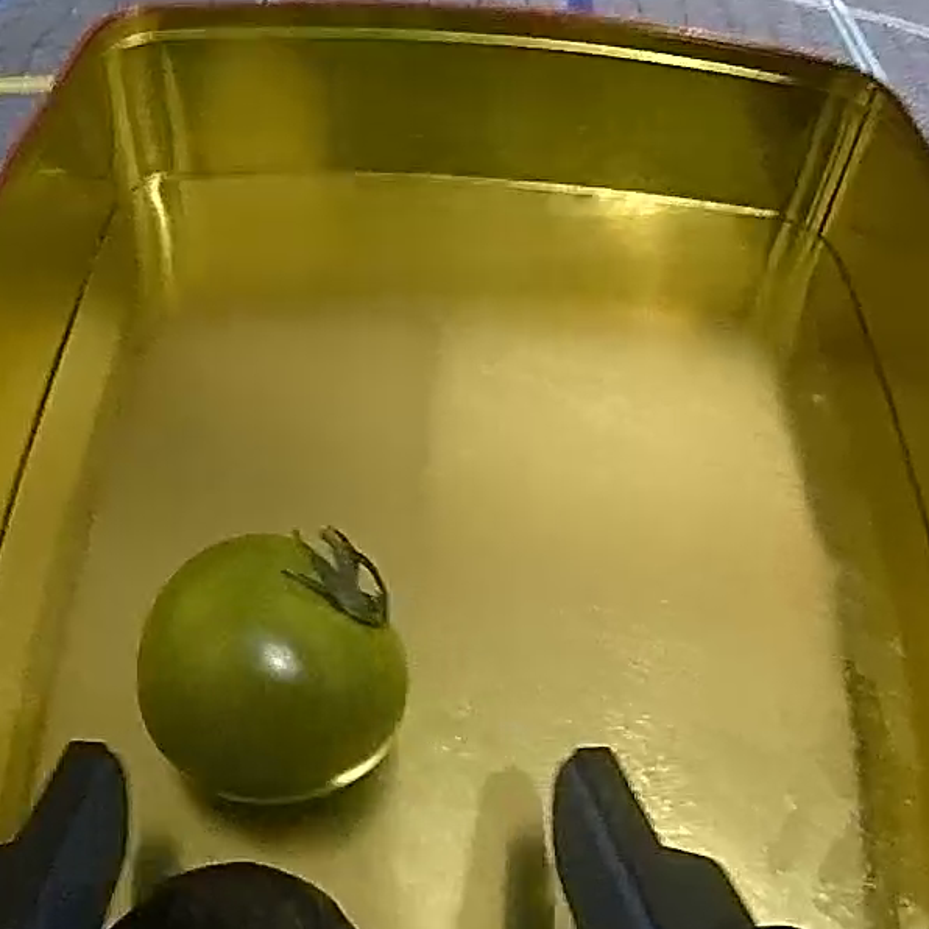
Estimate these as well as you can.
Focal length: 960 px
**If this photo were flipped top-to-bottom, on which side of centre would the green tomato at (273, 669) be: right or left?**
left

**If the green tomato at (273, 669) were slid straight up to the top edge of the photo, would it still be in the left half?**
yes

